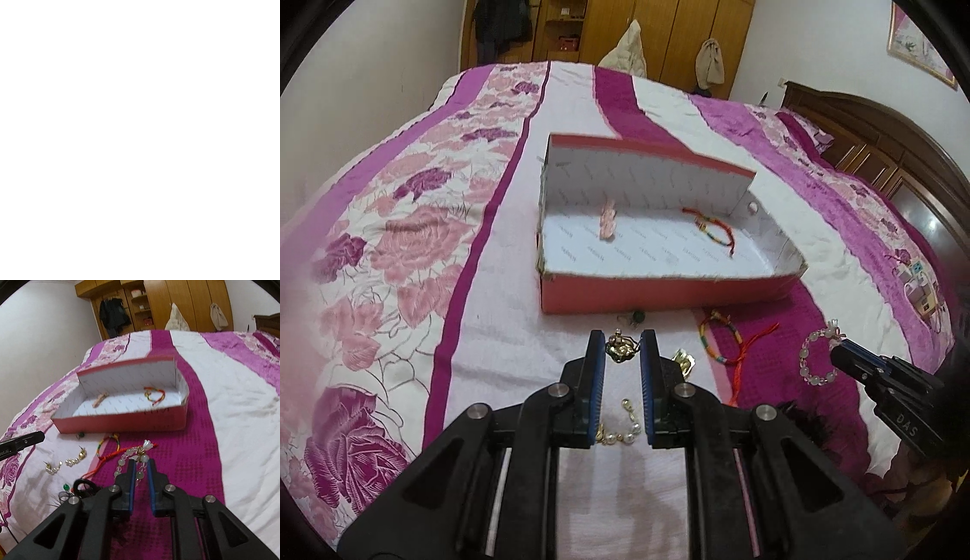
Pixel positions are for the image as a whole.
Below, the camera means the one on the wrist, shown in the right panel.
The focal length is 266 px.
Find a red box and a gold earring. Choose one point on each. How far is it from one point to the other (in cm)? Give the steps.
Red box: at (668, 295), depth ≈ 20.2 cm
Gold earring: at (621, 350), depth ≈ 12.2 cm
Gap across the image ≈ 4.2 cm
Depth gap = 20.2 − 12.2 = 8.0 cm
Total distance = √(gap across the image² + depth gap²) = √(4.2² + 8.0²) = 9.0 cm
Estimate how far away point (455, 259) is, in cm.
21.5
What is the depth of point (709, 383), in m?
0.181
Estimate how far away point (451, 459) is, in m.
0.046
